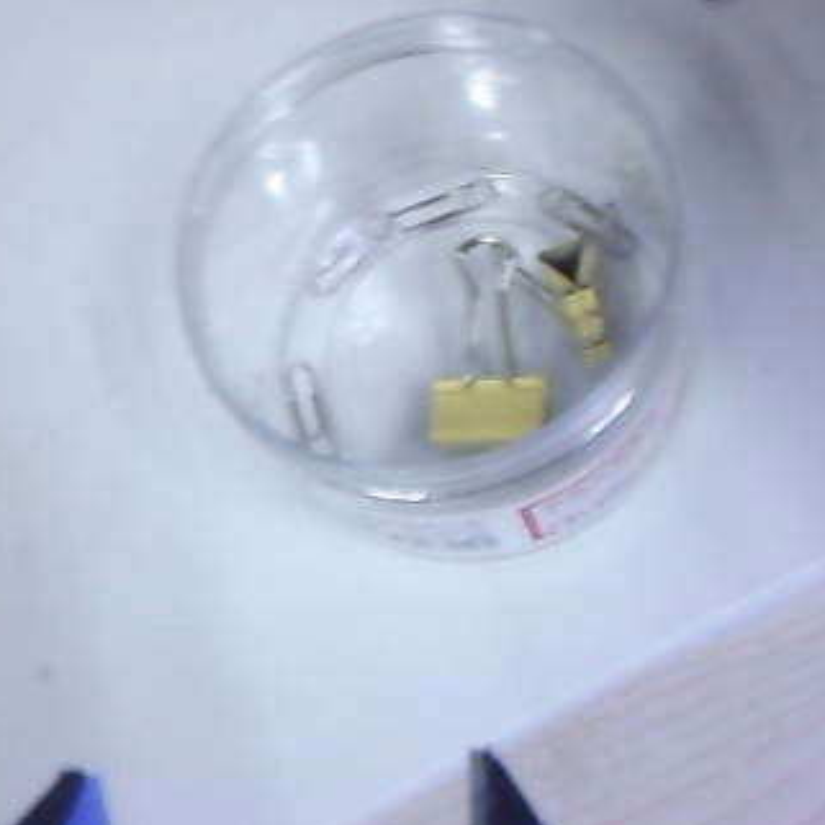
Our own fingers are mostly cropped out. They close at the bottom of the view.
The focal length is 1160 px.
Input: whats the distance gripper tips -> the box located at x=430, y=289
(Unit: millimetres)
Output: ~198 mm.
